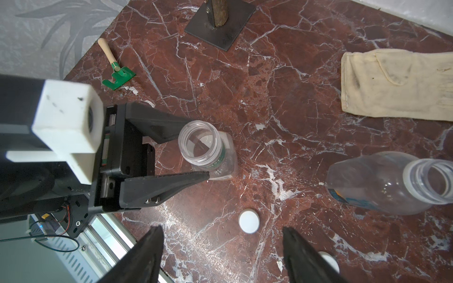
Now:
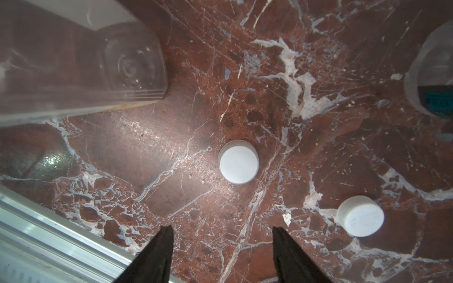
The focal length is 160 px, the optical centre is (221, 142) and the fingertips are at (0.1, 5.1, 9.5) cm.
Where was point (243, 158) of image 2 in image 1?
[251, 218]
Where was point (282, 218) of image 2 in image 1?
[277, 265]
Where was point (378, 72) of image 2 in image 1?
[312, 181]
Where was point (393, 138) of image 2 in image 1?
[330, 214]
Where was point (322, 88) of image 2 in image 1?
[287, 186]
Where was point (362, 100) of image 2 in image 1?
[308, 193]
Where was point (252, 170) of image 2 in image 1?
[256, 226]
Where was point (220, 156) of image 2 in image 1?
[239, 216]
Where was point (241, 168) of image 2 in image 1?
[250, 224]
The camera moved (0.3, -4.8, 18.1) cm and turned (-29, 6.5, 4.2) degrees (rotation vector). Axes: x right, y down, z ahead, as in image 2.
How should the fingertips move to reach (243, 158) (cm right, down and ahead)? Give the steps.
Match in image 1: (251, 218)
Lens distortion: small, but non-square pixels can throw off triangulation
Estimated depth: about 15.3 cm
Right of the camera = (x - centre x) * depth / focal length = (243 - 221) * 15.3 / 160 = 2.1 cm
Down from the camera = (y - centre y) * depth / focal length = (158 - 142) * 15.3 / 160 = 1.5 cm
From the fingertips = (right, down, depth) - fingertips = (2.1, 1.5, 15.3) - (0.1, 5.1, 9.5) = (2.0, -3.6, 5.8) cm
Is that point where the fingertips would close? no
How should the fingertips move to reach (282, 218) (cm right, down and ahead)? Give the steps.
Match in image 1: (277, 265)
Lens distortion: small, but non-square pixels can throw off triangulation
Estimated depth: about 18.1 cm
Right of the camera: about 7.0 cm
Down from the camera: about 8.1 cm
From the fingertips = (right, down, depth) - fingertips = (7.0, 8.1, 18.1) - (0.1, 5.1, 9.5) = (6.9, 3.0, 8.6) cm
Is that point where the fingertips would close? no
